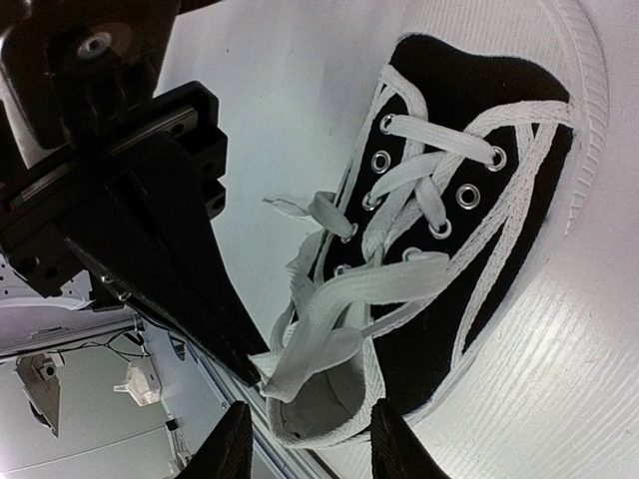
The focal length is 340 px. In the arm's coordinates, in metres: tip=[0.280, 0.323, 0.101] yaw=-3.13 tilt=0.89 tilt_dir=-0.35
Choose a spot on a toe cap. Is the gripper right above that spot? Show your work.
Toe cap: at (589, 70)
Spot straight below the gripper: (396, 366)
Error right in the image: about 0.056 m
Error up in the image: about 0.108 m
Image right, in the arm's axes = (cos(yaw), sin(yaw)) = (cos(-3.13), sin(-3.13)) = (-1.000, -0.012)
Image up, in the arm's axes = (-sin(yaw), cos(yaw)) = (0.012, -1.000)
Move = error right * image right + error up * image up = 0.056 * (-1.000, -0.012) + 0.108 * (0.012, -1.000) = (-0.055, -0.109) m
Goal = tip + move = (0.280, 0.323) + (-0.055, -0.109) = (0.225, 0.214) m
Length of the move = sqrt((-0.055)^2 + (-0.109)^2) = 0.122 m
Lined up (within 0.02 m)? 0.122 >= 0.02, so no
